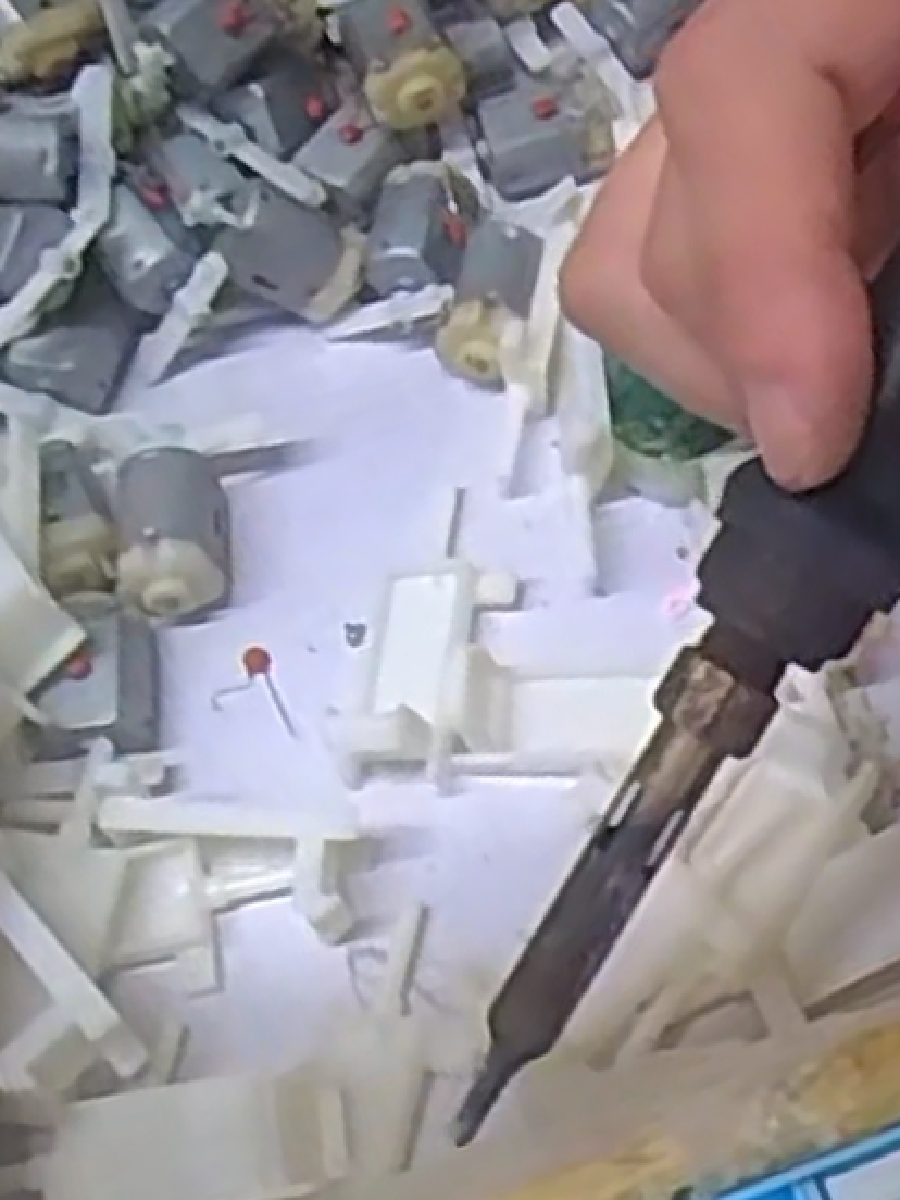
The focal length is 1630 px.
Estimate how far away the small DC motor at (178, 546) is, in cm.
29.1
